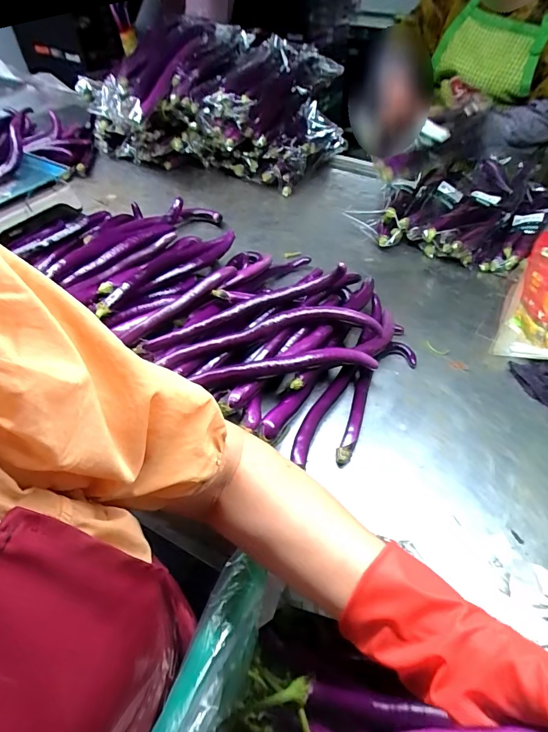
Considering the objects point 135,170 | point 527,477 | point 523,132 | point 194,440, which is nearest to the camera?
point 194,440

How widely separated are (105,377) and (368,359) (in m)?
0.47

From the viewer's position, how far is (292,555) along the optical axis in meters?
0.29

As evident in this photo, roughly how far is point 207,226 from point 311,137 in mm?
441

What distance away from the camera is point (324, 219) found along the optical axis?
100.7 centimetres

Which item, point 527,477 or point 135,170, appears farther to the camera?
point 135,170

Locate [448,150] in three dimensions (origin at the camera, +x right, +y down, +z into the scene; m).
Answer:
(0.444, -0.549, 1.034)

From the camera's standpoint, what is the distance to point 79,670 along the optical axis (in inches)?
7.67

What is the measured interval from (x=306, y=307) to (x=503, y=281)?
0.48 m

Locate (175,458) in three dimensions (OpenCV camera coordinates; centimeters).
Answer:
(-6.5, 6.1, 26.8)

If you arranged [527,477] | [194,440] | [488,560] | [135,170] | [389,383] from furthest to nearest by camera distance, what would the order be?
[135,170] > [389,383] > [527,477] > [488,560] > [194,440]

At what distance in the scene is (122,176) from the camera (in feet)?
3.81

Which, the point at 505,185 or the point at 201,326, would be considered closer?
the point at 201,326

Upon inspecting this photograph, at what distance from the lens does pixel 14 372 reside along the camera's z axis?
17.5 cm

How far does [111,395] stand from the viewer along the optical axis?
9.05 inches

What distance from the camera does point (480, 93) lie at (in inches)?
39.47

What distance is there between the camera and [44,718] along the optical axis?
17.9 centimetres

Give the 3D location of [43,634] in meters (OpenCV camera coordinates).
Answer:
(-0.104, 0.121, 0.183)

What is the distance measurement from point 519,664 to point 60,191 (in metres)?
1.08

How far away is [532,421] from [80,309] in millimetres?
659

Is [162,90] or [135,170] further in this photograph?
[135,170]

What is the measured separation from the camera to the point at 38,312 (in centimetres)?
19.8

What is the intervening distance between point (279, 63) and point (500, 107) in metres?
0.57
